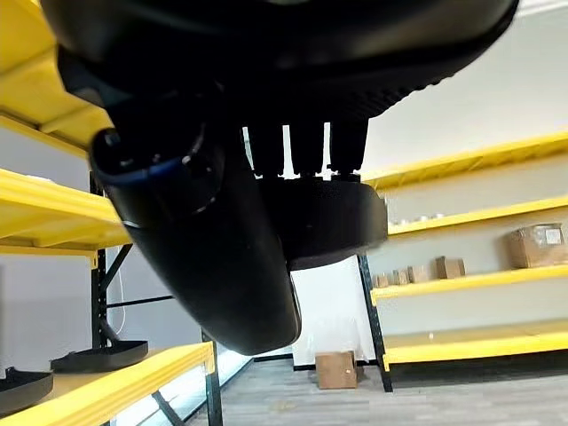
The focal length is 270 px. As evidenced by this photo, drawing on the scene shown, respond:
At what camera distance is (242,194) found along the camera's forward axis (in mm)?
63

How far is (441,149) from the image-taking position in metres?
1.73

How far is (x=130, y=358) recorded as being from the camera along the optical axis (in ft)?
2.23

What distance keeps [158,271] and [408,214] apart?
5.920 ft

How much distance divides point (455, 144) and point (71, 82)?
2.08 metres

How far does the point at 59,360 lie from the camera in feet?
2.32

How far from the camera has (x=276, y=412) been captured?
4.798 ft

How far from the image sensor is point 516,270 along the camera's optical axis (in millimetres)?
1537

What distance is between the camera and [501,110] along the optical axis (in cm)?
166.3

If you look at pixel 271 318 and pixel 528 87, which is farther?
pixel 528 87

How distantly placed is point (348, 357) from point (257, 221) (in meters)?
1.81

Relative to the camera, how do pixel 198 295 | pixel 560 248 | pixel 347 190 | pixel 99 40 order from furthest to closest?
1. pixel 560 248
2. pixel 347 190
3. pixel 198 295
4. pixel 99 40

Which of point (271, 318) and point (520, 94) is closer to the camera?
point (271, 318)

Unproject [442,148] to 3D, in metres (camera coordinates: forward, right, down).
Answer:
(1.730, 1.043, -0.470)

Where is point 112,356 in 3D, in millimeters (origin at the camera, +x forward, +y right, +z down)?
(655, -416, 332)

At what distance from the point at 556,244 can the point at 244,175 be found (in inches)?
82.96

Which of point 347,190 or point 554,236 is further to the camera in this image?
point 554,236

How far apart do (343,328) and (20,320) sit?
1.79 metres

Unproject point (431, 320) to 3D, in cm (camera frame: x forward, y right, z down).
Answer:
(185.5, 104.5, 69.5)

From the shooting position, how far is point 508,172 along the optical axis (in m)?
1.56

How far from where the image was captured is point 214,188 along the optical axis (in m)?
0.06

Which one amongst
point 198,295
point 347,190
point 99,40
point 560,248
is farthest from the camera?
point 560,248

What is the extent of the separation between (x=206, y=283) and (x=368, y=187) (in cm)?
7.0
